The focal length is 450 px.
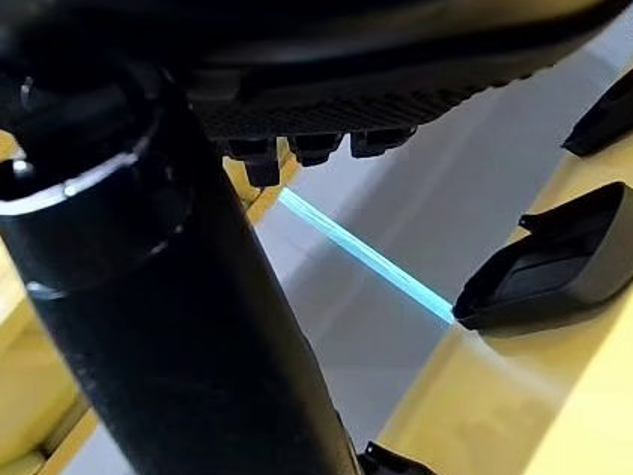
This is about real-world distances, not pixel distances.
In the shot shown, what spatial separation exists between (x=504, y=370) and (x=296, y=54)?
0.479 metres

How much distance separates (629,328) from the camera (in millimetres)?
360

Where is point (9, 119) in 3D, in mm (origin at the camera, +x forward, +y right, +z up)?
(49, -36, 14)

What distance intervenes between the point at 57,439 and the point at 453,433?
49.4 cm

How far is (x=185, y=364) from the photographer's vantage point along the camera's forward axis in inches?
2.15

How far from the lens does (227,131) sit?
69 millimetres

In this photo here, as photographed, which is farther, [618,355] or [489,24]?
[618,355]

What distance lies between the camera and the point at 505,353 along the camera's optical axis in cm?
48.6

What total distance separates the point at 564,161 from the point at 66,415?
31.53 inches

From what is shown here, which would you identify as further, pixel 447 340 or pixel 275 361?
pixel 447 340

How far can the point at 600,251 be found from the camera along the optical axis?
15.24 inches

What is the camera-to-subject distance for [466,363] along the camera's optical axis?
54.9cm

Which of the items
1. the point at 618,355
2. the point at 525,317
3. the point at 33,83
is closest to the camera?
the point at 33,83

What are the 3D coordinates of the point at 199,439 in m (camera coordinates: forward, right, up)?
(0.059, -0.016, -0.027)

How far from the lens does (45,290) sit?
0.050 m

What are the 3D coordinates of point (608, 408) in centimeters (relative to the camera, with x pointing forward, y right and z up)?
(32.2, 19.1, -11.3)

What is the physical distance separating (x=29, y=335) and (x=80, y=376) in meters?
0.269

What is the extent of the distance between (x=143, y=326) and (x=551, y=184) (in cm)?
76.3

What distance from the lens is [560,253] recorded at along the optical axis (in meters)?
0.502

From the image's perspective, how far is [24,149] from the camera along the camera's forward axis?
0.167 ft

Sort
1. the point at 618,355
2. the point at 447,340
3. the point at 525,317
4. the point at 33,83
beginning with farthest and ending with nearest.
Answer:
the point at 447,340 > the point at 525,317 > the point at 618,355 > the point at 33,83

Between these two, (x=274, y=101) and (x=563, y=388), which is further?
(x=563, y=388)
